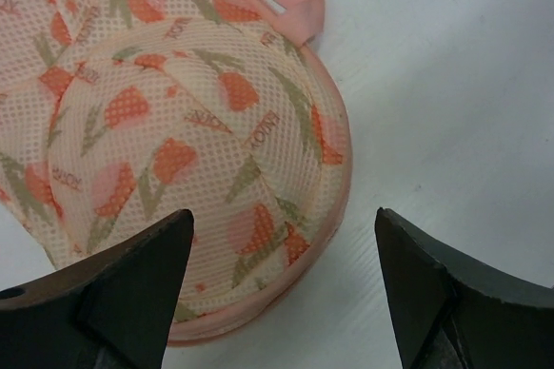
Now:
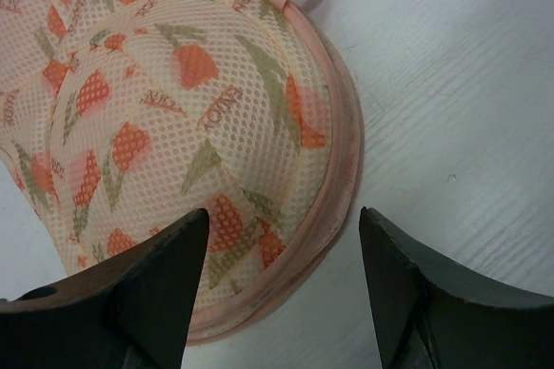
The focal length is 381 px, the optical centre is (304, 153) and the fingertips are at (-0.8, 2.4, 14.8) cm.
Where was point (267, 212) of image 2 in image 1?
[294, 217]
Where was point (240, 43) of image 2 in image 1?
[273, 74]
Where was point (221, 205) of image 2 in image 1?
[259, 213]
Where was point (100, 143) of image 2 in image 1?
[138, 156]
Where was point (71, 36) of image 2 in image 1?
[82, 46]
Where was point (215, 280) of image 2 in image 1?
[238, 279]
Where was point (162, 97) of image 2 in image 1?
[208, 117]
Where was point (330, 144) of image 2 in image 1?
[345, 161]
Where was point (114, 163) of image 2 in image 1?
[155, 175]
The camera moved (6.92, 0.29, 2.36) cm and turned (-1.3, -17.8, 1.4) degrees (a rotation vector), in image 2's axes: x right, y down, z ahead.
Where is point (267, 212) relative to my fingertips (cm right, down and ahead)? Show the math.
In image 1: (294, 217)
Lens distortion: small
Corrected for the turn = (294, 217) rotated by (1.3, 17.8, -1.4) degrees = (417, 209)
Shift in x = 417 − 267 = 150 px
Pixels from centre = 417 − 304 = 113 px
Depth = (focal length × move right − pixels from centre × move ahead) ÷ shift = (381 × 6.92 − 113 × 2.36) ÷ 150 = (2636.52 − 266.68) ÷ 150 = 2369.84 ÷ 150 = 15.8 cm
Right of the camera = (x − centre x) × depth ÷ focal length = (267 − 304) × 15.8 ÷ 381 = -1.5 cm
Down from the camera = (y − centre y) × depth ÷ focal length = (212 − 153) × 15.8 ÷ 381 = 2.4 cm
From the fingertips = (right, down, depth) − fingertips = (-1.5, 2.4, 15.8) − (-0.8, 2.4, 14.8) = (-0.7, 0.0, 1.0) cm
Between the fingers? maybe
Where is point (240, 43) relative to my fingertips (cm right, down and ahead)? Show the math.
In image 1: (273, 74)
Lens distortion: small
Corrected for the turn = (273, 74) rotated by (1.3, 17.8, -1.4) degrees = (391, 62)
Shift in x = 391 − 240 = 151 px
Pixels from centre = 391 − 304 = 87 px
Depth = (focal length × move right − pixels from centre × move ahead) ÷ shift = (381 × 6.92 − 87 × 2.36) ÷ 151 = (2636.52 − 205.32) ÷ 151 = 2431.2 ÷ 151 = 16.1 cm
Right of the camera = (x − centre x) × depth ÷ focal length = (240 − 304) × 16.1 ÷ 381 = -2.7 cm
Down from the camera = (y − centre y) × depth ÷ focal length = (43 − 153) × 16.1 ÷ 381 = -4.6 cm
From the fingertips = (right, down, depth) − fingertips = (-2.7, -4.6, 16.1) − (-0.8, 2.4, 14.8) = (-1.9, -7.0, 1.3) cm
Between the fingers? no
